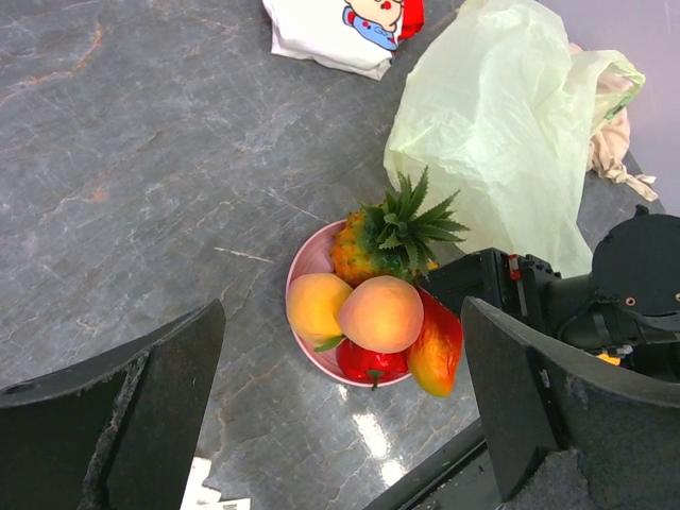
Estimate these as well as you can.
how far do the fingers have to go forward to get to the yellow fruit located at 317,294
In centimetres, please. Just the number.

15.6

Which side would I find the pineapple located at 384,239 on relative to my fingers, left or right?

right

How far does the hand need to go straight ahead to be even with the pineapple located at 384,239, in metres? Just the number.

0.191

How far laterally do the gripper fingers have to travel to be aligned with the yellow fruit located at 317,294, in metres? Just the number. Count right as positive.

-0.027

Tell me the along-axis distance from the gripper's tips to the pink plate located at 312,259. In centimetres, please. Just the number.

23.6

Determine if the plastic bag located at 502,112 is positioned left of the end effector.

Nope.

